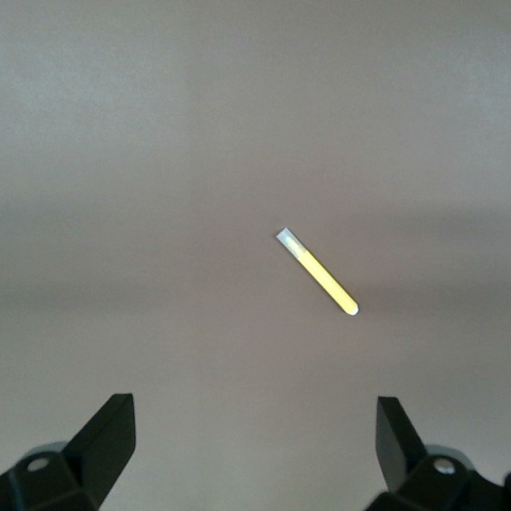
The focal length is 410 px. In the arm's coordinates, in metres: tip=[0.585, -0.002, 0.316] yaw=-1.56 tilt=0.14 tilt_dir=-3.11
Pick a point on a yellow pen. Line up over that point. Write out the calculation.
Yellow pen: at (285, 236)
Spot straight below the gripper: (273, 239)
Offset right in the picture ≈ 0.014 m
Offset up in the picture ≈ 0.003 m
Picture right, in the arm's axes = (cos(yaw), sin(yaw)) = (cos(-1.56), sin(-1.56)) = (0.011, -1.000)
Picture up, in the arm's axes = (-sin(yaw), cos(yaw)) = (1.000, 0.011)
Move = offset right × picture right + offset up × picture up = 0.014 × (0.011, -1.000) + 0.003 × (1.000, 0.011) = (0.003, -0.014) m
Goal = tip + move = (0.585, -0.002) + (0.003, -0.014) = (0.588, -0.016) m
Distance to move = √(0.003² + (-0.014)²) = 0.014 m
Lined up before the move (within 0.02 m)? 0.014 < 0.02, so yes
